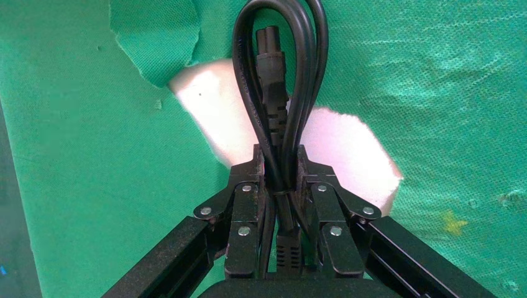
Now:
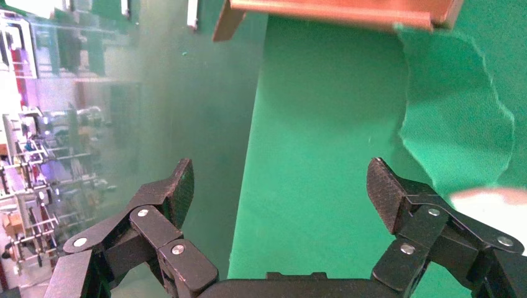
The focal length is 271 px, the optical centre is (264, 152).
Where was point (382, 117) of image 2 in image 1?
[94, 14]
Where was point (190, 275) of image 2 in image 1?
on the gripper
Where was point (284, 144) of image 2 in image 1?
[25, 79]
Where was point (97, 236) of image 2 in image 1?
on the gripper
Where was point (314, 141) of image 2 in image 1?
[49, 66]
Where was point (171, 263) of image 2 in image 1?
on the gripper
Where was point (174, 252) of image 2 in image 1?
on the gripper
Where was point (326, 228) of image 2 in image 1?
[97, 168]
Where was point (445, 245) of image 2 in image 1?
on the gripper
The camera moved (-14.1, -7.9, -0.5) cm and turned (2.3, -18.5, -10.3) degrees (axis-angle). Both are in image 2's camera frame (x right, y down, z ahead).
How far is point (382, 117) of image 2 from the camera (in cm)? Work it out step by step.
Same point in image 1: (94, 14)
Lens distortion: small
With the camera's turn undone = (94, 14) rotated by (-2.3, 18.5, 10.3) degrees = (222, 25)
Disparity in x = 222 − 382 = -160 px
Pixels from centre = 222 − 264 = -42 px
Depth = (focal length × move right − pixels from centre × move ahead) ÷ disparity = (271 × (-14.1) − (-42) × (-0.5)) ÷ (-160) = (-3821.1 − 21) ÷ (-160) = -3842.1 ÷ (-160) = 24.0 cm
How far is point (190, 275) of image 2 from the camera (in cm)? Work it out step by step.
Same point in image 1: it moves with the camera, so can't triangulate
Estimated depth ≈ 7.6 cm
